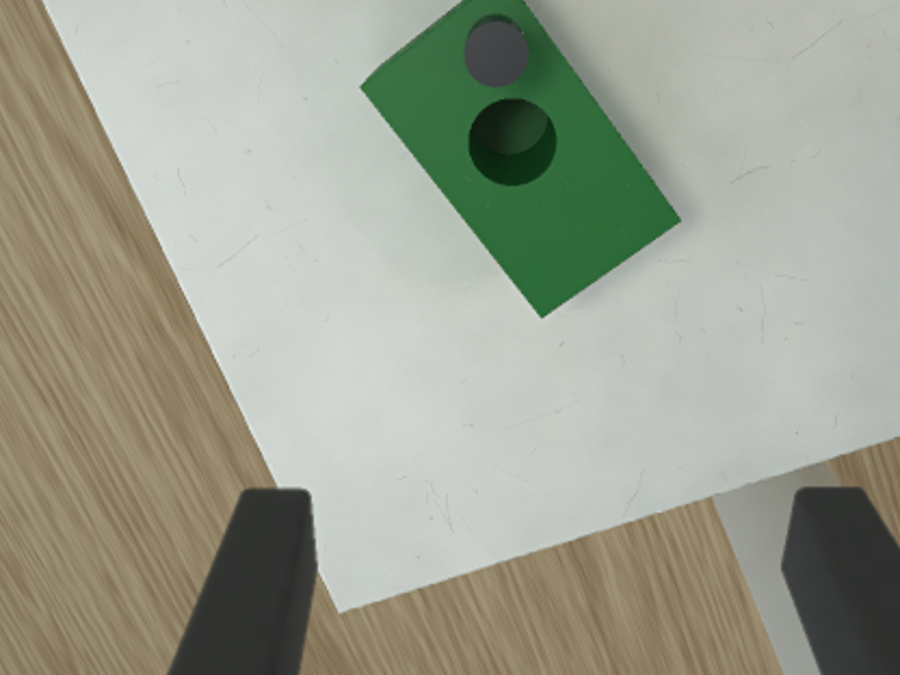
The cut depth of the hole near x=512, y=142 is 55 millimeters.
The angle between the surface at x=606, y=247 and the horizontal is 0°.
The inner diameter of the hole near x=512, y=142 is 29 millimeters.
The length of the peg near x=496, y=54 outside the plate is 35 millimeters.
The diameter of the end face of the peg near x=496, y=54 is 18 millimeters.
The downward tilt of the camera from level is 69°.
